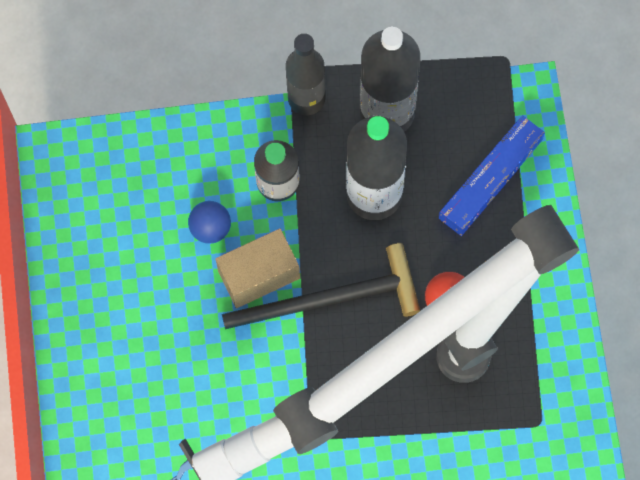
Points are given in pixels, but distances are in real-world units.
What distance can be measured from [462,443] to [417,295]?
24.0cm

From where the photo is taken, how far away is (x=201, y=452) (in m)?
2.71

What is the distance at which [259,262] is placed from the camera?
300.5 centimetres

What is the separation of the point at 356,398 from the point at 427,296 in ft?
1.34

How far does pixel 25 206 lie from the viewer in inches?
122.62

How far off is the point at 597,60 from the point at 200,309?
1141 mm

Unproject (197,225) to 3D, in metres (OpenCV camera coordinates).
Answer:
(-0.188, -0.022, 3.041)

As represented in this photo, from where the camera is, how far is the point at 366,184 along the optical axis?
9.638 ft

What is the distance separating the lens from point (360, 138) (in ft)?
9.37

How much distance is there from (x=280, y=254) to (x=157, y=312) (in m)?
0.22

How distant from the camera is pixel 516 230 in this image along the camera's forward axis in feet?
8.47

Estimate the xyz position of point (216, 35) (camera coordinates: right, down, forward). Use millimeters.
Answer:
(-201, -397, 3846)

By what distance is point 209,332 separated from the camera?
3.05m

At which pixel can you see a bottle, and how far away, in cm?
[390, 76], 290.6 cm

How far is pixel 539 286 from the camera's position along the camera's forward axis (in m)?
3.07

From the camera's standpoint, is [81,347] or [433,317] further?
[81,347]

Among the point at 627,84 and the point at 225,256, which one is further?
the point at 627,84

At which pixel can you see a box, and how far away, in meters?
[491,175], 3.081 meters

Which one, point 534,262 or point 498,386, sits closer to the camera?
point 534,262
